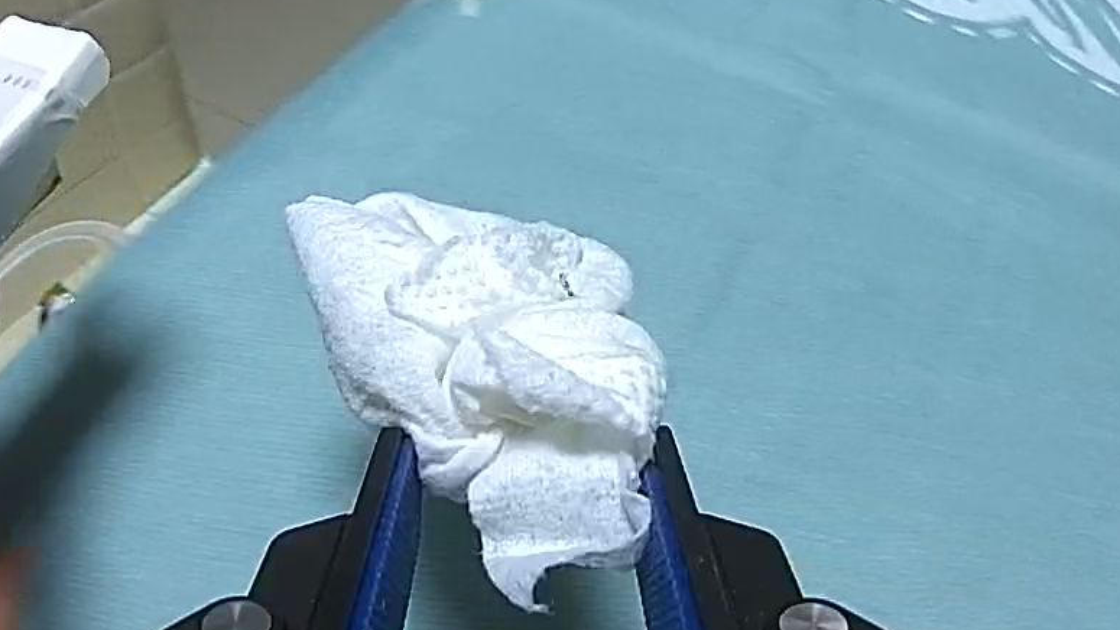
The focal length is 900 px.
### Provide the 3D position vector of the white tissue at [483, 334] in the camera's frame, axes x right, y down, z forward, in inches.
[-0.2, 0.4, 4.6]

